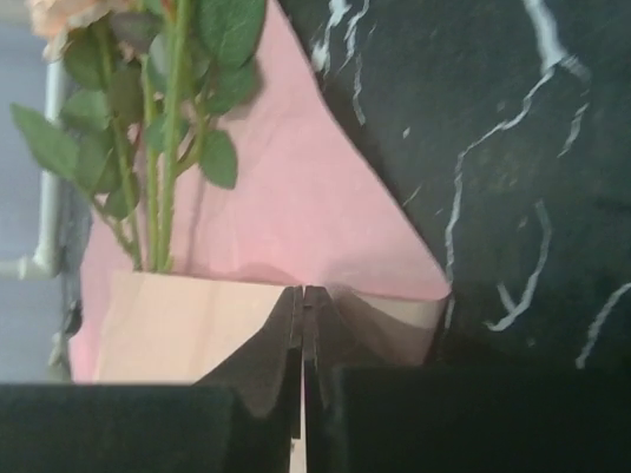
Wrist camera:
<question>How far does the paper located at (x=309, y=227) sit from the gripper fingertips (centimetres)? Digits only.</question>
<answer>2</answer>
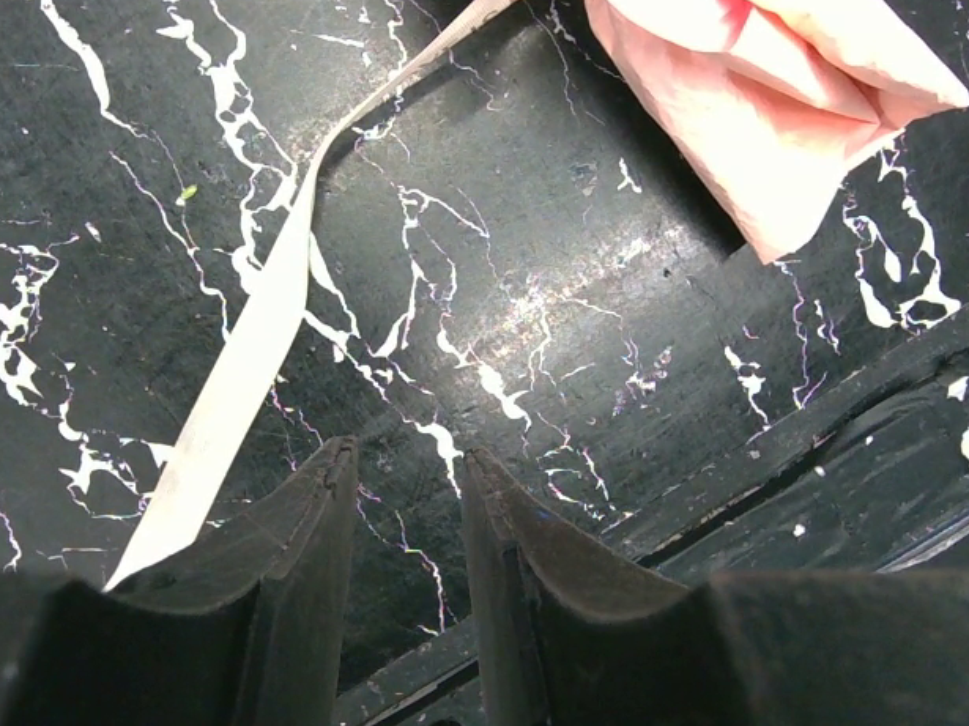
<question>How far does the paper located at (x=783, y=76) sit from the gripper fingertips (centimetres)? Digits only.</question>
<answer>17</answer>
